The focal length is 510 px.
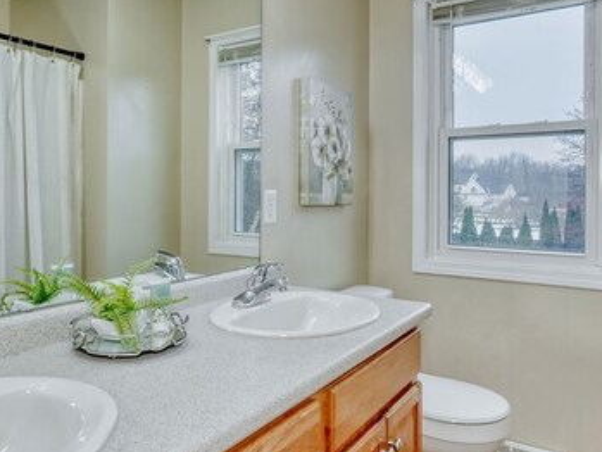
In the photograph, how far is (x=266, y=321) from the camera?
143 cm

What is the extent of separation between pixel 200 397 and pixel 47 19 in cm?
85

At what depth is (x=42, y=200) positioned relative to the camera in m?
1.08

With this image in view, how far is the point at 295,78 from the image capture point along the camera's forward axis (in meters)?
1.93

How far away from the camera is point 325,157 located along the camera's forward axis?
2.10 metres

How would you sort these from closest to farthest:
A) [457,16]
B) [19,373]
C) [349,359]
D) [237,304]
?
[19,373]
[349,359]
[237,304]
[457,16]

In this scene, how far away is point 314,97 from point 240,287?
2.72 ft

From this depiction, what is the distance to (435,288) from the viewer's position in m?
2.46

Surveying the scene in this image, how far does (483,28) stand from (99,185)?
1.94m

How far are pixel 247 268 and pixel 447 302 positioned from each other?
1.13m

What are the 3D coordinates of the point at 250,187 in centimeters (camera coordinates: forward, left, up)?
(172, 17, 14)

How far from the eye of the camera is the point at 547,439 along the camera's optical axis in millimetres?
2256

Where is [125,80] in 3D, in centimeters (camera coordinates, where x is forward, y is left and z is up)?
(125, 45, 37)

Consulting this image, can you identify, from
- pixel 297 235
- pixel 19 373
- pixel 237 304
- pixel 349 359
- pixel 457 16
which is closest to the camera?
pixel 19 373

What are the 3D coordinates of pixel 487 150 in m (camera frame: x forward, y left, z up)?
(2.38, -0.85, 0.35)

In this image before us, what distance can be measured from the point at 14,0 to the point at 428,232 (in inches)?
77.8

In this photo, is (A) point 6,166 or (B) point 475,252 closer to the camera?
(A) point 6,166

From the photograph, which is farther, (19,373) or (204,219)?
(204,219)

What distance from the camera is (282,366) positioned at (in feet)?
3.17

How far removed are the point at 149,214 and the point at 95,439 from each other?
79 cm

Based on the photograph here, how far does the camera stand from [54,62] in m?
1.07

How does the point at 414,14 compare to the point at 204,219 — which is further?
the point at 414,14

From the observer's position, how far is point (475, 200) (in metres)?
2.43
